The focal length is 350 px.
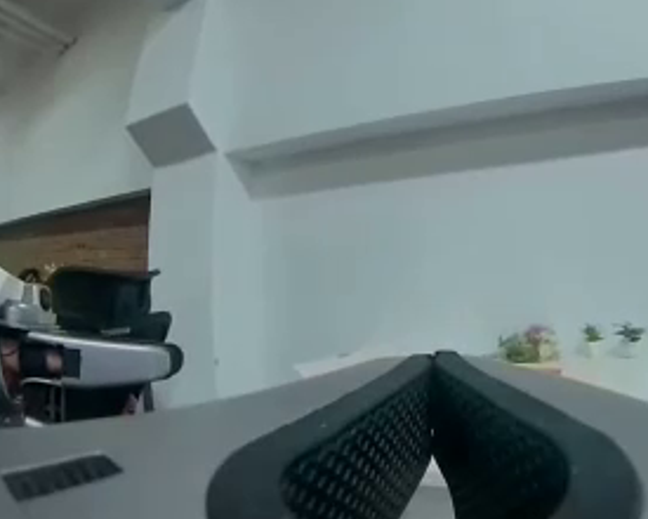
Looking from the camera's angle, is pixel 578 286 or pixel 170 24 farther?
pixel 170 24

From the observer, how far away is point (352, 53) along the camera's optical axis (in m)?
1.041

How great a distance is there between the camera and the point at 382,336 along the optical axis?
3.787ft

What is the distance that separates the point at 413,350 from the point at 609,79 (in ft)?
3.223

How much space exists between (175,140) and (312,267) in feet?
2.309

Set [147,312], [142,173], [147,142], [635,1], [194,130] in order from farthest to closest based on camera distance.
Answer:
[142,173], [147,142], [194,130], [147,312], [635,1]

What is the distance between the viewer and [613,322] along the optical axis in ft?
2.583

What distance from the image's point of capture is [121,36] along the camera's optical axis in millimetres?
1938

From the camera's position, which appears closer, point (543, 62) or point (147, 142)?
point (543, 62)

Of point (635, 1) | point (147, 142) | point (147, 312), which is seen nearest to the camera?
point (635, 1)

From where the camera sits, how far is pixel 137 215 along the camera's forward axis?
184.6 centimetres

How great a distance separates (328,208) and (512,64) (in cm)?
76.8

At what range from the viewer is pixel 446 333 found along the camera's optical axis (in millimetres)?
1045

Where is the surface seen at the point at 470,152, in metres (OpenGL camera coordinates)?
(0.442, 0.325, -0.996)

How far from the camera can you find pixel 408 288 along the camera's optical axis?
110.8 cm

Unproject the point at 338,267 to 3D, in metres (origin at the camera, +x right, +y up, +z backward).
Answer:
(0.046, -0.029, -1.240)

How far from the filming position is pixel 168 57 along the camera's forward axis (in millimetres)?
1268

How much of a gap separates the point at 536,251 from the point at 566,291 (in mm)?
146

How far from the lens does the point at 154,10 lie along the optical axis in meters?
1.394

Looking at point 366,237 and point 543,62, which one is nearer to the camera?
point 543,62

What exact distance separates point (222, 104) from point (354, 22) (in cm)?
58.0

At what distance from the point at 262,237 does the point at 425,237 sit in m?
0.640

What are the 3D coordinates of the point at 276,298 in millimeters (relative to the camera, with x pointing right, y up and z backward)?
(-174, -143, -1375)
